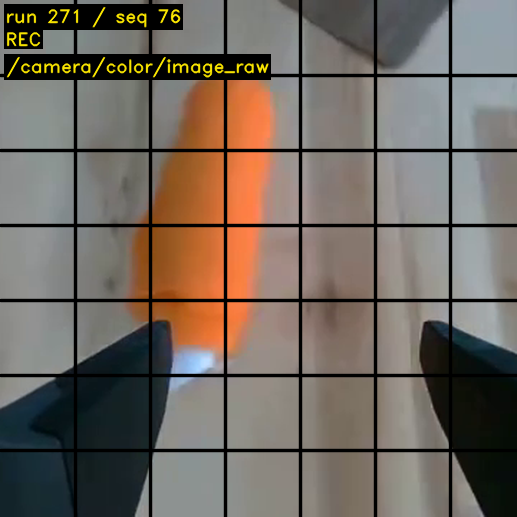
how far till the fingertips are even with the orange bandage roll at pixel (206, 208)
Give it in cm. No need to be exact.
8 cm.
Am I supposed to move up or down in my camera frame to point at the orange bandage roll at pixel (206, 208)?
Up.
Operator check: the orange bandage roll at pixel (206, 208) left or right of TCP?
Left.
